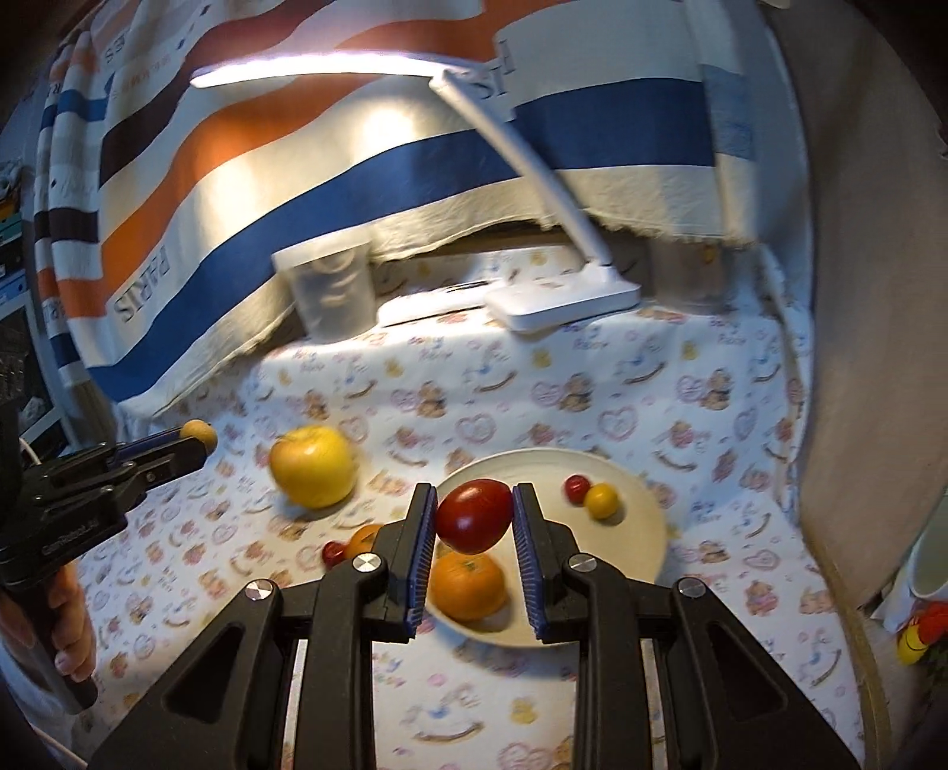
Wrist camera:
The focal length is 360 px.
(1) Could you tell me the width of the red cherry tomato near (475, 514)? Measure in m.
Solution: Roughly 0.028 m
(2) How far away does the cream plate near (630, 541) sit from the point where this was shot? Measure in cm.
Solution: Roughly 24.6 cm
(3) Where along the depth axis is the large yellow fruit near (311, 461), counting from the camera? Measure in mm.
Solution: Roughly 313 mm
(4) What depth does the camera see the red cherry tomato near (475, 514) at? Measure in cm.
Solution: Roughly 11.0 cm
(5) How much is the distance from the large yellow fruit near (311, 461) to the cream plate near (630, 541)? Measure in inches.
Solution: Roughly 11.2 in
